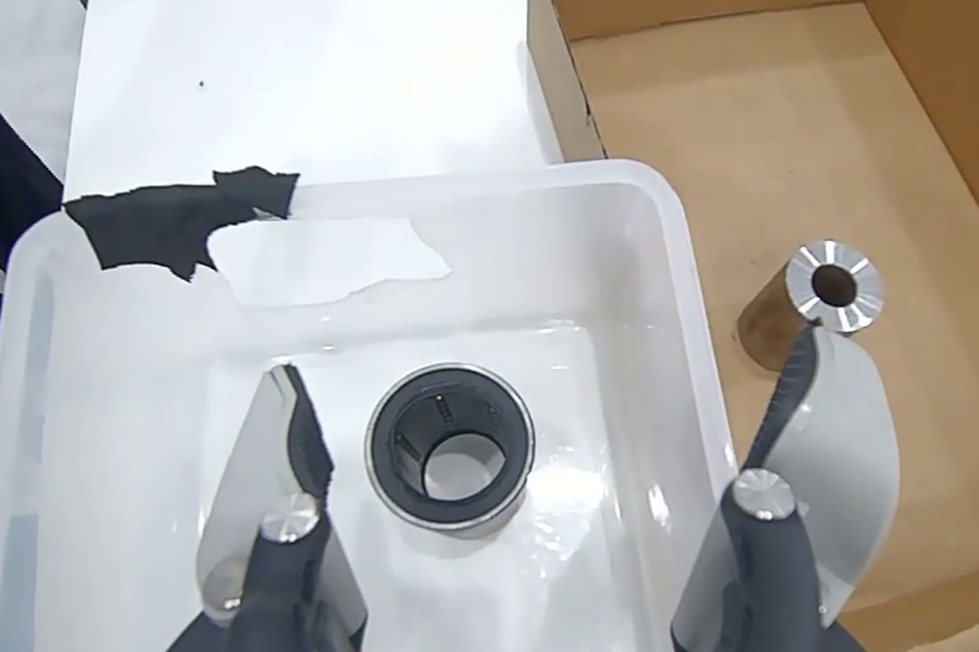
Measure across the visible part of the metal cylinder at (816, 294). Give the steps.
Actual span ≈ 6.0 cm
Endpoints: (738, 334), (874, 266)
Span in the image = √((874 − 738)² + (334 − 266)²) = 152 px
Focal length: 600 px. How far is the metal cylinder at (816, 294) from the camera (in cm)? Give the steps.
Depth = focal length × actual span / span in the image = 600 × 6.0 / 152 = 23.7 cm
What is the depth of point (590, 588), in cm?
23.3
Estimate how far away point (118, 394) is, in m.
0.212
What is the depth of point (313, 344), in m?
0.257
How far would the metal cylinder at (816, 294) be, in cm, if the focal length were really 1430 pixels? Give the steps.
Depth = focal length × actual span / span in the image = 1430 × 6.0 / 152 = 56.4 cm
